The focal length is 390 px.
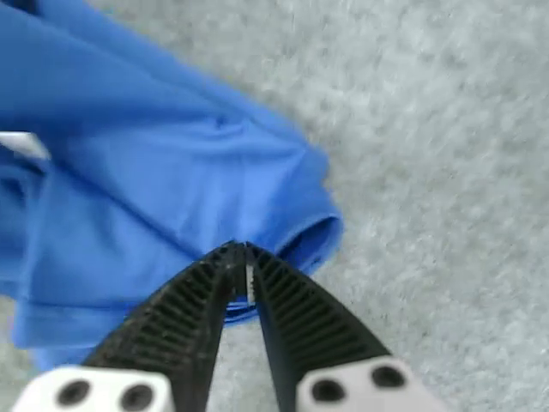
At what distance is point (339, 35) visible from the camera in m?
0.176

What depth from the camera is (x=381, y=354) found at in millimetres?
84

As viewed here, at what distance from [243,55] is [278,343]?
0.443ft

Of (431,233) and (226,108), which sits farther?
(431,233)

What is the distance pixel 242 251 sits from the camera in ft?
0.423

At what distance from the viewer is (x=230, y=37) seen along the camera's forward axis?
178 mm

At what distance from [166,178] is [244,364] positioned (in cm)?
11.9

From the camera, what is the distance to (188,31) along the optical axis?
0.582ft

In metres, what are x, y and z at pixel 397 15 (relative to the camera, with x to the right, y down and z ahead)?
(0.057, -0.083, 0.175)

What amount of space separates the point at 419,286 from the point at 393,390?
0.512 feet

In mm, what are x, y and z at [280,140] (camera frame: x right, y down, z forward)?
(5, -27, 173)

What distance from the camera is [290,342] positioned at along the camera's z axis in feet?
0.296

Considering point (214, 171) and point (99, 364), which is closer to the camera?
point (99, 364)

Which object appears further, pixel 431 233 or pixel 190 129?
pixel 431 233

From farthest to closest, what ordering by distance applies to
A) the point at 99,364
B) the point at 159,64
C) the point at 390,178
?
the point at 390,178 > the point at 159,64 > the point at 99,364

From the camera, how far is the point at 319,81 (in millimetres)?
181

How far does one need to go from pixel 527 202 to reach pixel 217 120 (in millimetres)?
167

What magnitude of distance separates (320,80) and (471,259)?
0.128m

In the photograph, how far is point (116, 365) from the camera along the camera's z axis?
8.1 centimetres

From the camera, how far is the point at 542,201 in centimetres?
20.7

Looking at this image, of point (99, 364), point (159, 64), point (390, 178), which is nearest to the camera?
point (99, 364)

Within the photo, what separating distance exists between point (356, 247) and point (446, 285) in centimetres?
5.7

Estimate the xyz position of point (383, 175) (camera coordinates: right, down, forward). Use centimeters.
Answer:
(5.8, -1.3, 19.7)
